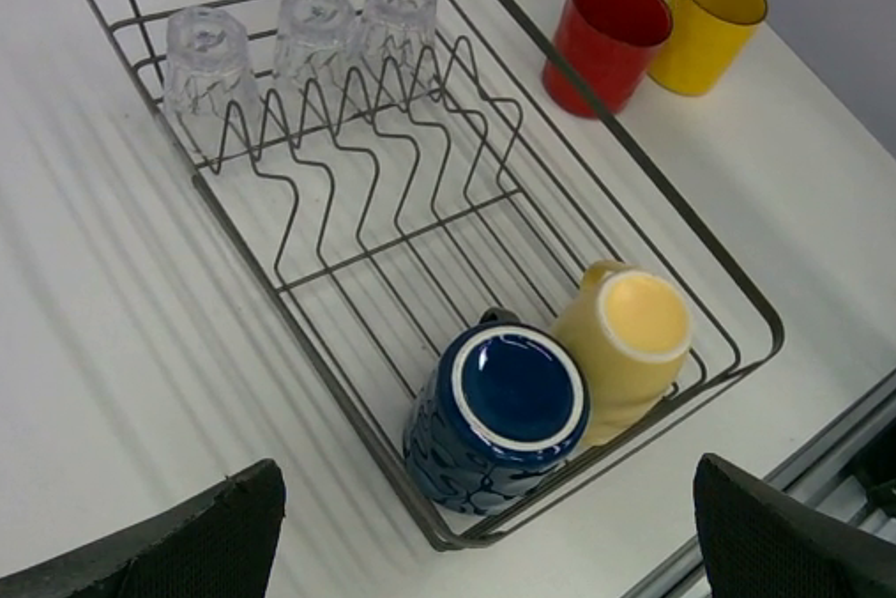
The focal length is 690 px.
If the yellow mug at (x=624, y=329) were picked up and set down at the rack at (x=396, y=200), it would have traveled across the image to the left.
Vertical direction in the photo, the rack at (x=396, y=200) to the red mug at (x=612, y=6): up.
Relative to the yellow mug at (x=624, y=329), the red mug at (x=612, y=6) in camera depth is farther.
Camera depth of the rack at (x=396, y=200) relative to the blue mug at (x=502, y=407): farther.
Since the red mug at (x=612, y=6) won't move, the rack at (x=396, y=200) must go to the right in the image to meet it.
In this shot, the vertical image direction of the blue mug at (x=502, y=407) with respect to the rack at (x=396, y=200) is down.
